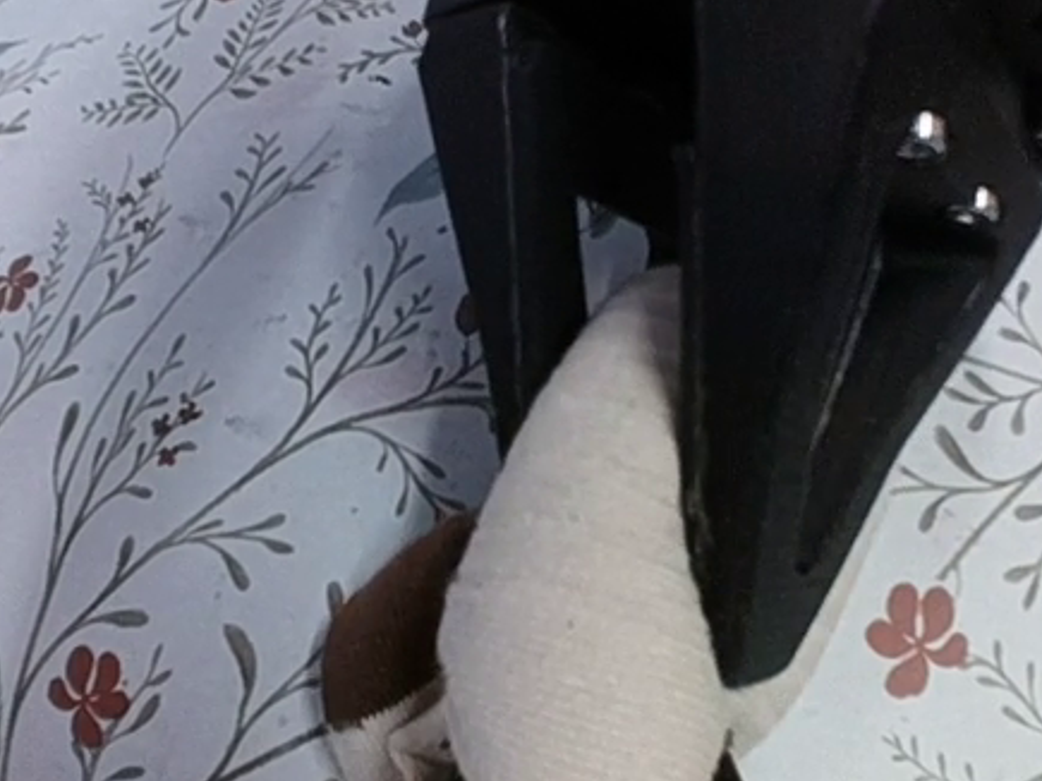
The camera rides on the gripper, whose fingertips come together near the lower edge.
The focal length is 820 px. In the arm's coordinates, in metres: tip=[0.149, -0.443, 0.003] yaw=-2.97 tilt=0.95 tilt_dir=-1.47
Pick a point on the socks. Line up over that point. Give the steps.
Socks: at (578, 679)
Going straight down, the gripper lands at: (594, 766)
Error right in the image ≈ -0.005 m
Error up in the image ≈ 0.008 m
Image right, in the arm's axes = (cos(yaw), sin(yaw)) = (cos(-2.97), sin(-2.97)) = (-0.985, -0.171)
Image up, in the arm's axes = (-sin(yaw), cos(yaw)) = (0.171, -0.985)
Move = error right × image right + error up × image up = -0.005 × (-0.985, -0.171) + 0.008 × (0.171, -0.985) = (0.006, -0.007) m
New position = tip + move = (0.149, -0.443) + (0.006, -0.007) = (0.155, -0.450) m
Length of the move = √(0.006² + (-0.007)²) = 0.009 m
Lined up to begin with (within 0.02 m)? 0.009 < 0.02, so yes
